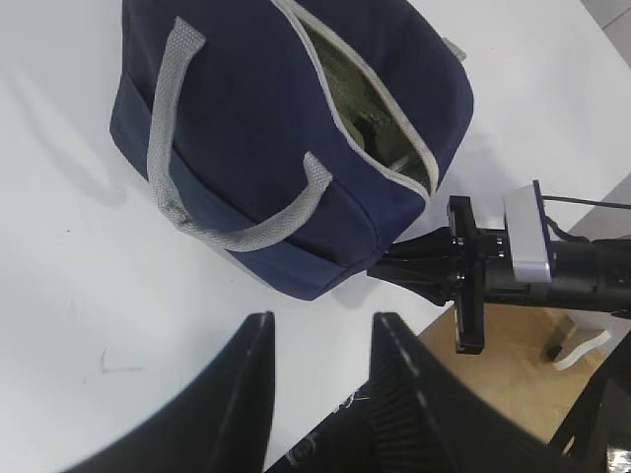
Let me know the depth of the bag at column 276, row 128. In cm, please. Tell me briefly.
Roughly 27.9 cm from the viewpoint.
Find out if the point at column 429, row 270 is farther than 70 cm from the camera
no
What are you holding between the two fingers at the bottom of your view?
nothing
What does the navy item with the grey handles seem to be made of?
fabric
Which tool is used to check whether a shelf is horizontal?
a spirit level
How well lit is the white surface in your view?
It is brightly and fairly evenly lit, with only soft shadows.
Distance from the point at column 107, row 138 to the bag at column 276, row 128, in cm? Tell me briefly.
23.3 cm or so.
